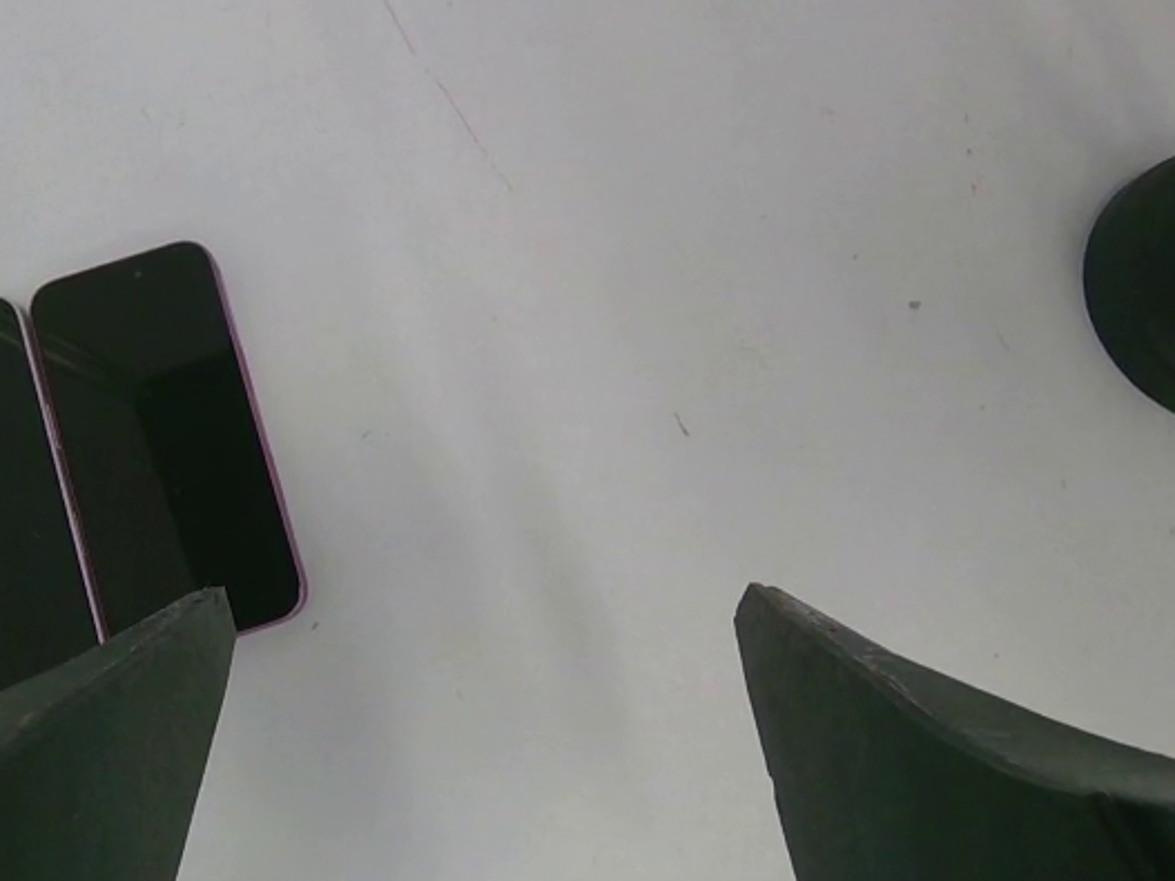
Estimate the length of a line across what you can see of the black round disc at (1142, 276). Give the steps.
Actual size ≈ 8.7 cm
Edge pixels: (1142, 175), (1142, 389)
Size in pixels = 389 − 175 = 214 px
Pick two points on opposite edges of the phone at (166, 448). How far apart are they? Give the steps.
Actual size ≈ 7.1 cm
Edge pixels: (69, 475), (256, 424)
Size in pixels = √((256 − 69)² + (475 − 424)²) = 194 px
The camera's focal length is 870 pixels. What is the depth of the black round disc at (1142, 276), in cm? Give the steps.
Depth = focal length × actual size ÷ size in pixels = 870 × 8.7 ÷ 214 = 35.4 cm
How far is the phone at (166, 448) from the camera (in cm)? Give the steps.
Depth = focal length × actual size ÷ size in pixels = 870 × 7.1 ÷ 194 = 31.8 cm
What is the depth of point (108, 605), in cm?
31.0
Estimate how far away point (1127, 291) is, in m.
0.33
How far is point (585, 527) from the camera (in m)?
0.32
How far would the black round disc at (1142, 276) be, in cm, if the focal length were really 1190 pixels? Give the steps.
Depth = focal length × actual size ÷ size in pixels = 1190 × 8.7 ÷ 214 = 48.4 cm
